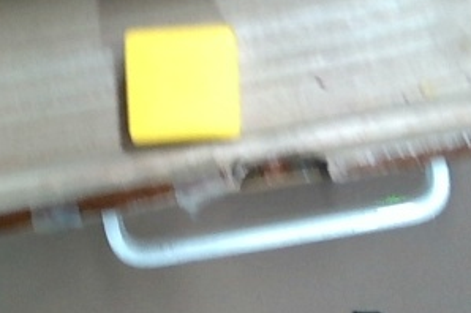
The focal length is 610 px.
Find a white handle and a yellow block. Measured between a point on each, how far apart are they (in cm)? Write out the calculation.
White handle: at (158, 252), depth: about 29.3 cm
Yellow block: at (184, 94), depth: about 26.8 cm
Difference across the image: about 7.7 cm
Depth difference = 29.3 - 26.8 = 2.5 cm
Distance = sqrt(difference across the image^2 + depth difference^2) = sqrt(7.7^2 + 2.5^2) = 8.1 cm
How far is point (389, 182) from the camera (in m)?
0.44
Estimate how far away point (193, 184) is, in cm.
25.8
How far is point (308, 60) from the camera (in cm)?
31.7
